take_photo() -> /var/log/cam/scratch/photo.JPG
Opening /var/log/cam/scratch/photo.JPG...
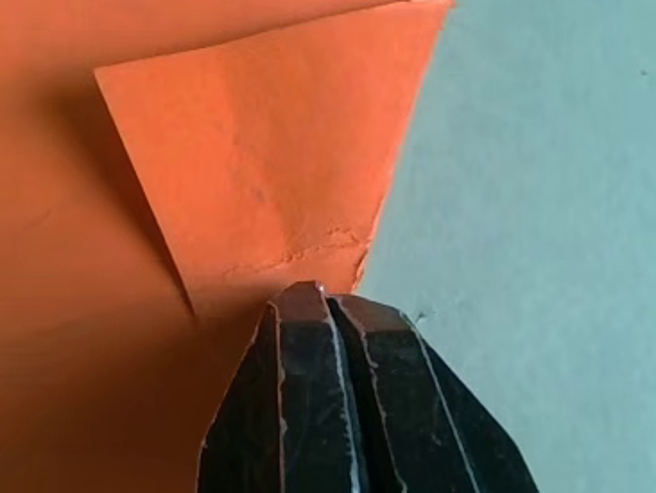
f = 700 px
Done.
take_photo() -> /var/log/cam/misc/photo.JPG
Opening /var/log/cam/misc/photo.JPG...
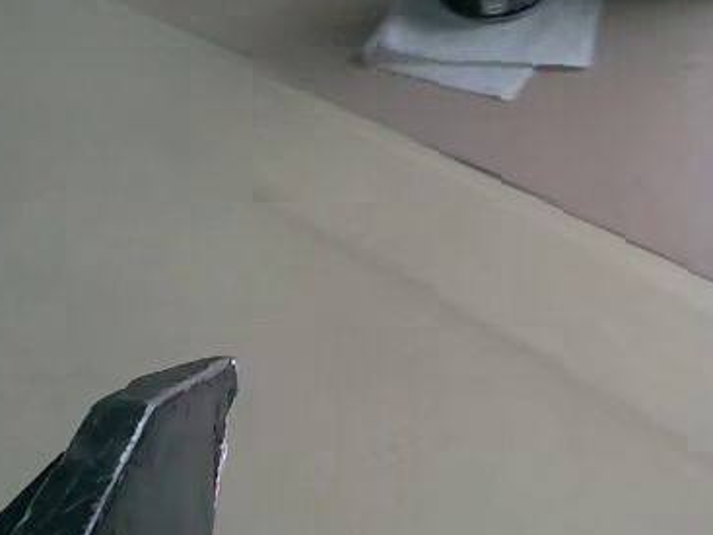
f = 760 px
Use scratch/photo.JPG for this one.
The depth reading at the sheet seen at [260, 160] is 110 mm.
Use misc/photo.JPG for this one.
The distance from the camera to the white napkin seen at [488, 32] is 341 mm.
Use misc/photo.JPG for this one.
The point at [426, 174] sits 302 mm from the camera.
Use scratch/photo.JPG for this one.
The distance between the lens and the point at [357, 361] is 74 mm.
